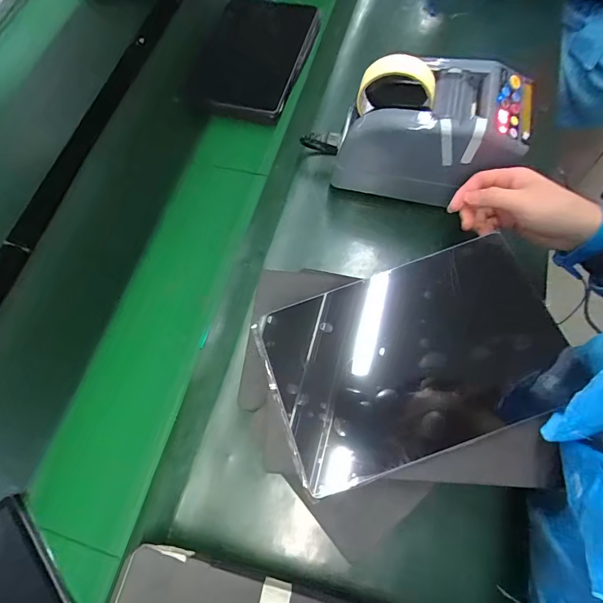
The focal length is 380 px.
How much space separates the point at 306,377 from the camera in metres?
0.35

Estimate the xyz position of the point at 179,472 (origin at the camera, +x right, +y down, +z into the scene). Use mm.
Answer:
(-132, 186, 418)

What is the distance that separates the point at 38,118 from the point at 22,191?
23.8 cm

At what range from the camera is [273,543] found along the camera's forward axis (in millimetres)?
392

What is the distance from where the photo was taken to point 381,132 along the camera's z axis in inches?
17.34

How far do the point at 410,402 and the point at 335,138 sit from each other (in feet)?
1.21

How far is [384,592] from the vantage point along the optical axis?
375 millimetres

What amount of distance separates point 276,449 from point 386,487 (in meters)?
0.10

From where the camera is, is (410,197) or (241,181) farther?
(241,181)

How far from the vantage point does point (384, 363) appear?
1.139 ft

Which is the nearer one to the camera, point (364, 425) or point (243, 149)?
point (364, 425)

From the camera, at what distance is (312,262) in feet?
1.65

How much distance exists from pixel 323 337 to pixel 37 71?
110.6 cm

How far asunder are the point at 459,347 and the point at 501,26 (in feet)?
2.37

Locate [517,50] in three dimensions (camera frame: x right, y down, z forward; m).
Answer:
(0.443, -0.515, 0.789)

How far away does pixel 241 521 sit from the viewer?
1.307 ft

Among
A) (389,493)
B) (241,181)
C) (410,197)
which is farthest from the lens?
(241,181)

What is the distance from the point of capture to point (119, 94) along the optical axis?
2.819 feet

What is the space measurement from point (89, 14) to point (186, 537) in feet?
3.54

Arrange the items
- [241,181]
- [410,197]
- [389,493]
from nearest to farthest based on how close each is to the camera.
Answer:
[389,493] < [410,197] < [241,181]

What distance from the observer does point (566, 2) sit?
2.396ft

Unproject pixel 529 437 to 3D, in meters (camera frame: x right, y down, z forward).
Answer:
(0.186, 0.111, 0.313)

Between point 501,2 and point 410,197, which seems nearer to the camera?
point 410,197
